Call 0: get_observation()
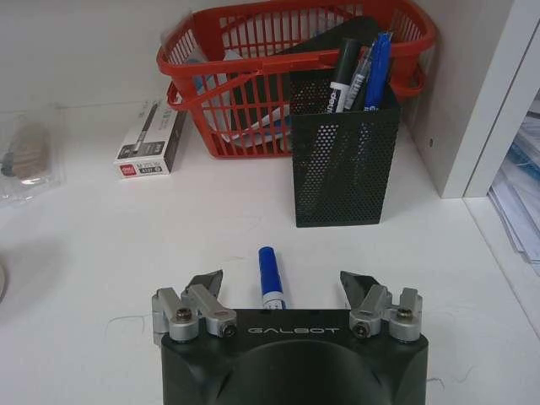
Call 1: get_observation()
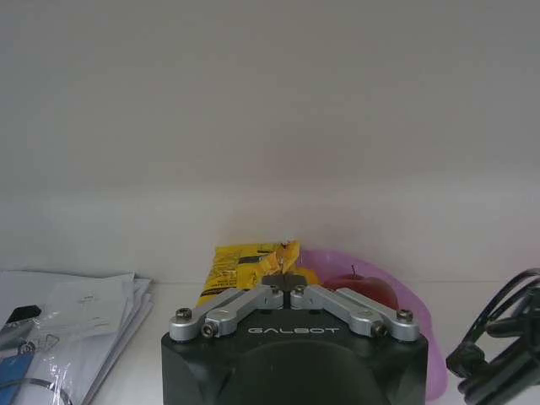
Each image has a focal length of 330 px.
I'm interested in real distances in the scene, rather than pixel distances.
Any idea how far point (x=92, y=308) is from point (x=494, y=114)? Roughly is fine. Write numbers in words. Fifty-one centimetres.
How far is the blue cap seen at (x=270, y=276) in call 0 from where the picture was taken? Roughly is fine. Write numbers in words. Twenty-four centimetres.
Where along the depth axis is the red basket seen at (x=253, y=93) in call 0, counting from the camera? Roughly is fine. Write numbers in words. Thirty centimetres.
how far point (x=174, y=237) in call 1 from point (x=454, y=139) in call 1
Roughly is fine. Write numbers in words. Thirty-six centimetres.
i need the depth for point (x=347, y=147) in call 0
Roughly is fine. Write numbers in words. Twenty-three centimetres.
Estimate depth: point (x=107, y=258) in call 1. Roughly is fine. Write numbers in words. Forty-seven centimetres.
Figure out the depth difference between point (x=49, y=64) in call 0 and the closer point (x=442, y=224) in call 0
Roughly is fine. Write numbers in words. Nineteen centimetres.
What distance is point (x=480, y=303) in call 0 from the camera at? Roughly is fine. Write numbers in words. Twenty-three centimetres.
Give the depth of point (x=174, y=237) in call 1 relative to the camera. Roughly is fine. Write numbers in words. Forty-four centimetres.
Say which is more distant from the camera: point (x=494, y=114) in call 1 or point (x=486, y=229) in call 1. Point (x=486, y=229) in call 1.
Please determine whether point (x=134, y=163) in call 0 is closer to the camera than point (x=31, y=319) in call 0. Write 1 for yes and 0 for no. 0
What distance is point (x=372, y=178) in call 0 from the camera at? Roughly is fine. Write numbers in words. Twenty-five centimetres.
